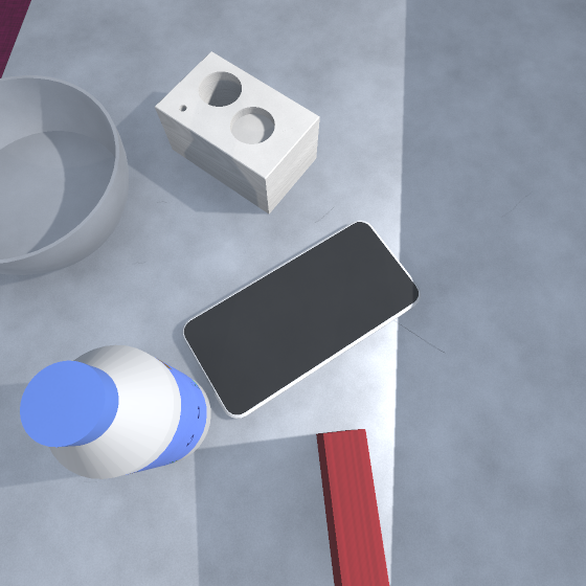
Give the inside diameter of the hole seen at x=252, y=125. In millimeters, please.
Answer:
31 mm
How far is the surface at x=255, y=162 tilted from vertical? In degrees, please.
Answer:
90°
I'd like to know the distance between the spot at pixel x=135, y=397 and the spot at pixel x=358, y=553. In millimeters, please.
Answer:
124 mm
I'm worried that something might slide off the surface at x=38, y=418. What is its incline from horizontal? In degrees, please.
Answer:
0°
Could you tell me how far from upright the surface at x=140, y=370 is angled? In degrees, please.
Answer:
31°
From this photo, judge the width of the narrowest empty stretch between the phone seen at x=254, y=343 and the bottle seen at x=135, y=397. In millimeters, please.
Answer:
5 mm
